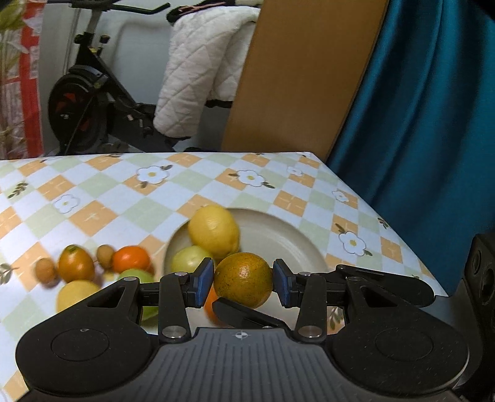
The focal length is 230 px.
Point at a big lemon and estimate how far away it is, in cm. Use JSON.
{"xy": [213, 229], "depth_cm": 23.8}
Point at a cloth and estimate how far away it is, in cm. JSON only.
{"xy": [210, 41], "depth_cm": 56.6}
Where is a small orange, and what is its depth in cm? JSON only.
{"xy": [129, 257], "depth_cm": 20.6}
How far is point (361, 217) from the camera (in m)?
0.43
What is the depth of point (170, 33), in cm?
89.2
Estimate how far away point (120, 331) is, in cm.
5.6
